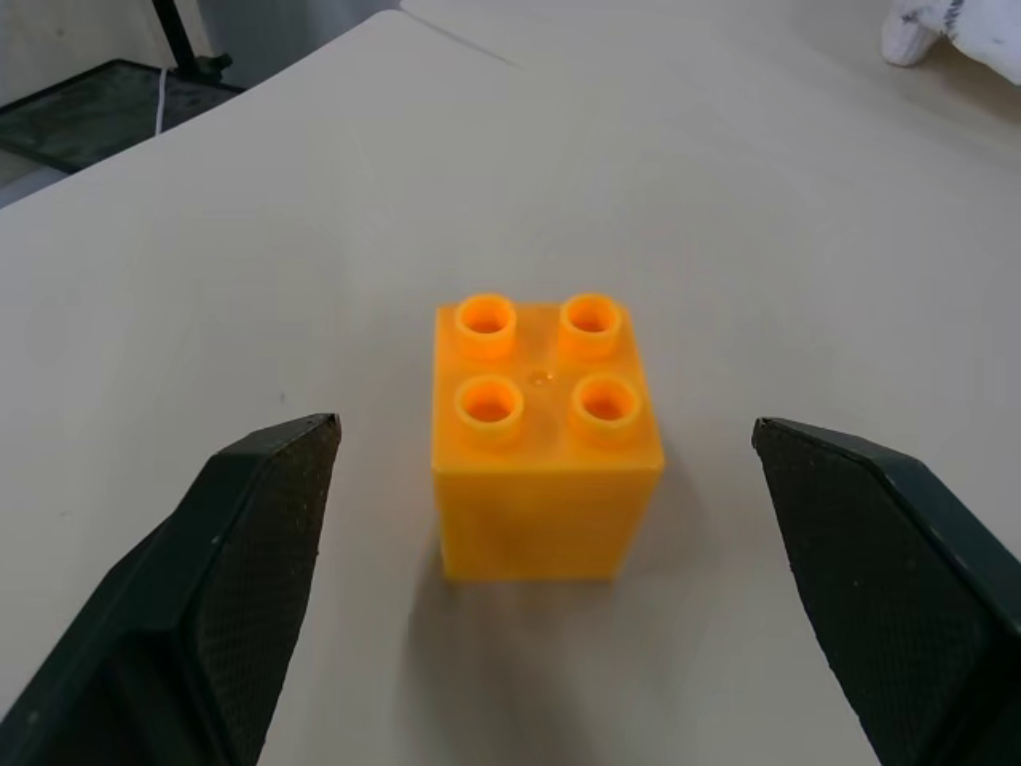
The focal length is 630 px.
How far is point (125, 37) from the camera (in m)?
0.902
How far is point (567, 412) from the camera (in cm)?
9.7
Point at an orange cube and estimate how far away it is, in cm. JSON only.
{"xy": [543, 439], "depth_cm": 9.3}
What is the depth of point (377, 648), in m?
0.107
